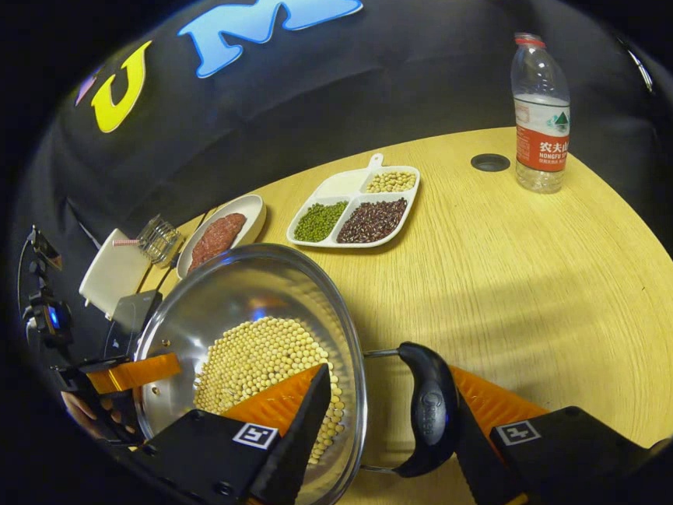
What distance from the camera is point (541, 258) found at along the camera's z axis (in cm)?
15.8

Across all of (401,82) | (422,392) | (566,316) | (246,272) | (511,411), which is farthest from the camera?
(401,82)

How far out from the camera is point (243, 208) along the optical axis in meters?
0.47

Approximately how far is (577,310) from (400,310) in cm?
14.5

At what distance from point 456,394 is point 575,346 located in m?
0.11

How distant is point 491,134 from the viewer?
34.1 centimetres

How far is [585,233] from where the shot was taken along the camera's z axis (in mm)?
146

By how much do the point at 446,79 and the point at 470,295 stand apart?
426mm

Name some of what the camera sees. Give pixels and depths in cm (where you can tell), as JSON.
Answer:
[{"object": "water bottle", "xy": [541, 115]}, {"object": "cooktop", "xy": [128, 317]}, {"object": "pot", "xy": [247, 313], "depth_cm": 25.3}]

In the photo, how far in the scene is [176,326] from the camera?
0.793 ft

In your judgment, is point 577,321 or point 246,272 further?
point 246,272

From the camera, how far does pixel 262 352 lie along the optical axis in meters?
0.22

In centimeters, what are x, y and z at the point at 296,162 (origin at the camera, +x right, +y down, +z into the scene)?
(-9.3, -22.0, 50.5)

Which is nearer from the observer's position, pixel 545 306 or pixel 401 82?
pixel 545 306

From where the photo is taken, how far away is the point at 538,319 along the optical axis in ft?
0.42

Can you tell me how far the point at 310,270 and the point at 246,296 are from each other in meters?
0.12

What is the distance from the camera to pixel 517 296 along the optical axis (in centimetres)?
14.8

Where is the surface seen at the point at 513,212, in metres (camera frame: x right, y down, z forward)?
(0.178, -0.050, 0.204)
